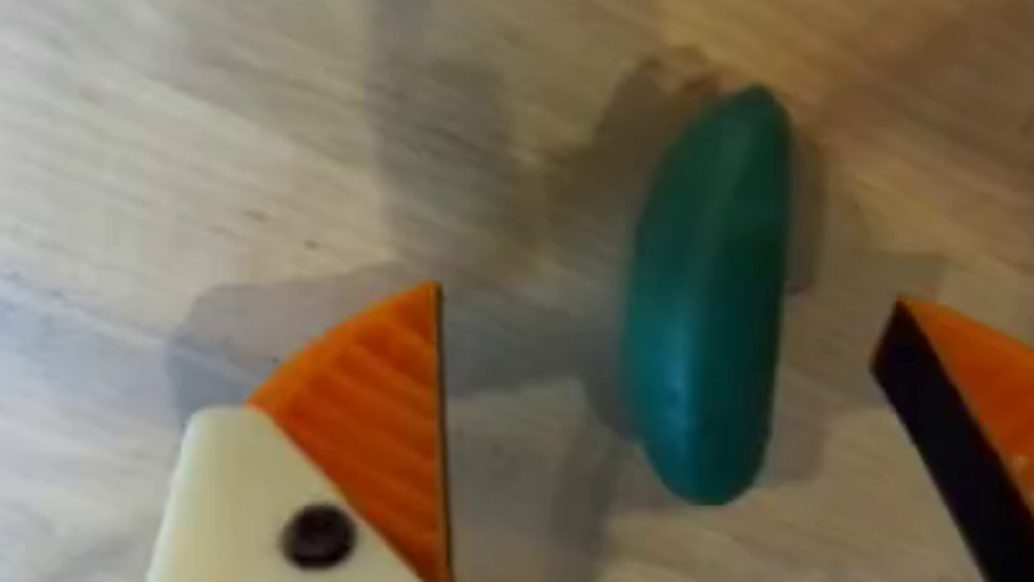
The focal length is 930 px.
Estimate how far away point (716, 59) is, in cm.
20.0
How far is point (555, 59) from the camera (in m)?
0.19
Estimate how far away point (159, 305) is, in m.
0.19
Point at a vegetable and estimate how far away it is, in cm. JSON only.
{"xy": [708, 292], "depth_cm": 18.5}
